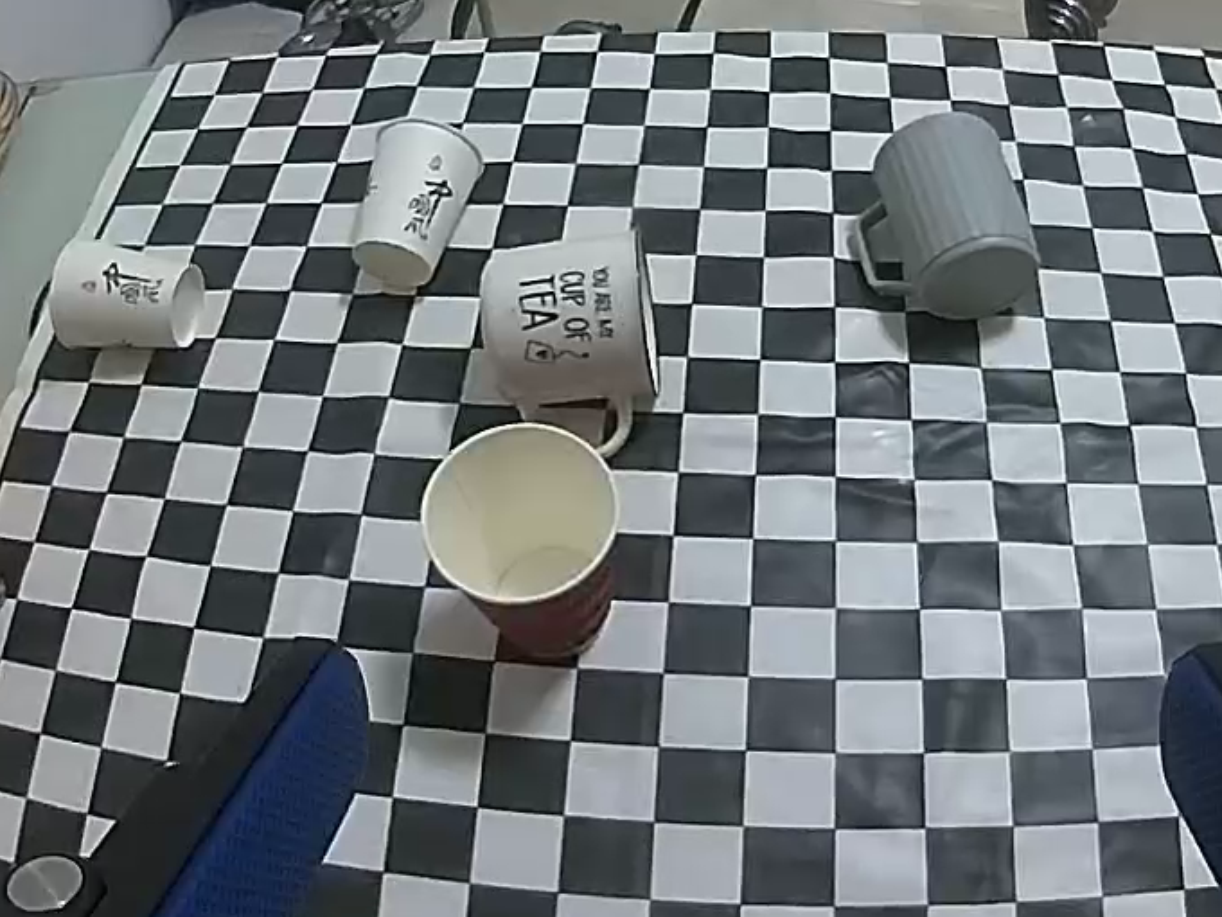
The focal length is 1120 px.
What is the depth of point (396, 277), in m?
0.673
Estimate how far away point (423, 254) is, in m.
0.658
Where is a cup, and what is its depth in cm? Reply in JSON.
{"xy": [523, 506], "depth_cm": 49.1}
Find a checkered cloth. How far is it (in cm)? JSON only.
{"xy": [843, 797], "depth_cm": 51.5}
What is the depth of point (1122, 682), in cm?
55.0
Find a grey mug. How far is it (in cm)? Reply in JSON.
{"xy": [944, 238], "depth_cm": 63.4}
